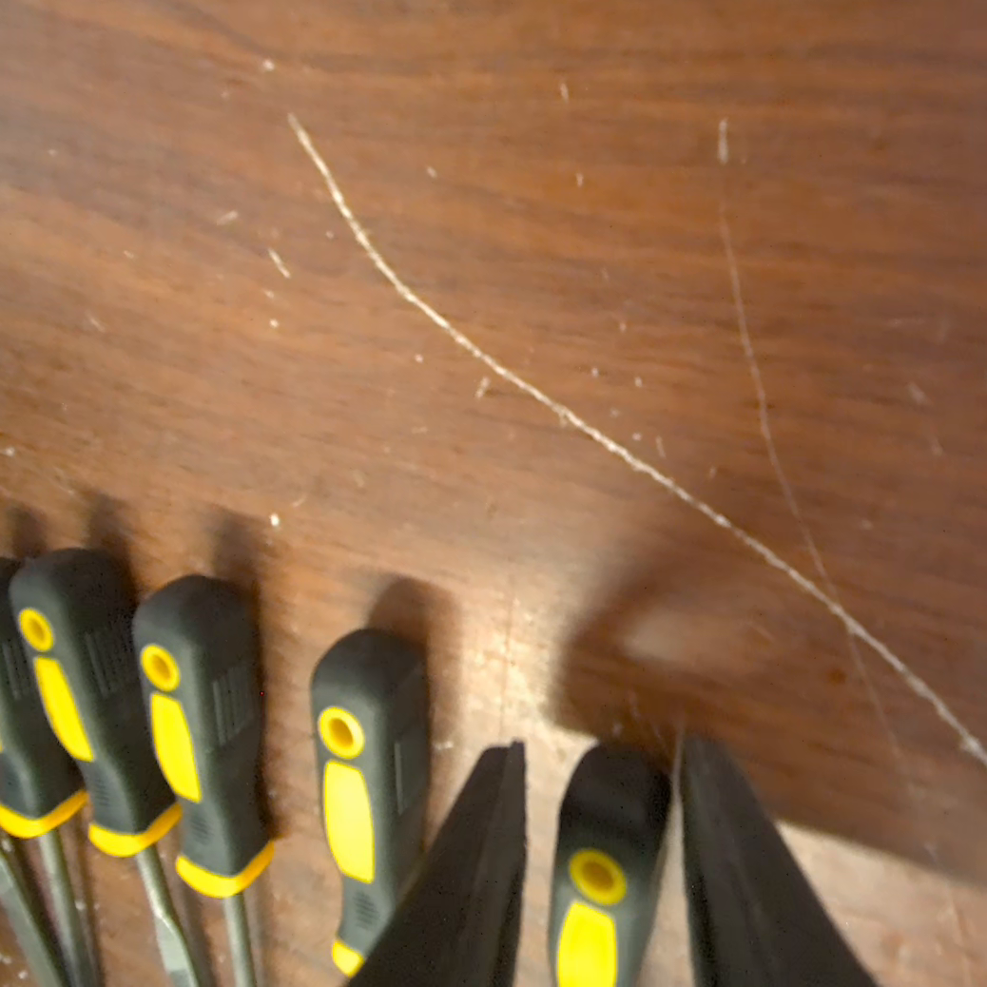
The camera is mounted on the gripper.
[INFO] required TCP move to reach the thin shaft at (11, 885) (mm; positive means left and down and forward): (153, 89, 36)
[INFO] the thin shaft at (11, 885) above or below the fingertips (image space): below
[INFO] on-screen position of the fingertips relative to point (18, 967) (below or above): above
